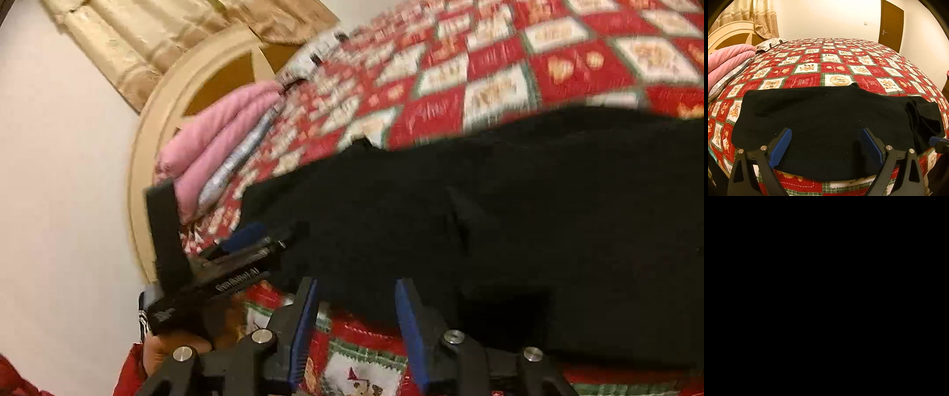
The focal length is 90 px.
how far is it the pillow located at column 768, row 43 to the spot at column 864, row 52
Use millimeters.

950

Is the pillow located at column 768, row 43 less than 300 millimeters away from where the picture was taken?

no

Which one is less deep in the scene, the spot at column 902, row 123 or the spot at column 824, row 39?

spot at column 902, row 123

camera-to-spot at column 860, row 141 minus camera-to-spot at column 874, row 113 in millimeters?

-34

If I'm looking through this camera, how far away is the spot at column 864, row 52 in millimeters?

499

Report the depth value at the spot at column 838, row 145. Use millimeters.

116

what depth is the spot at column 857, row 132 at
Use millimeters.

130

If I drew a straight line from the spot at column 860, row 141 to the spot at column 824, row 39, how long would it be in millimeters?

1146

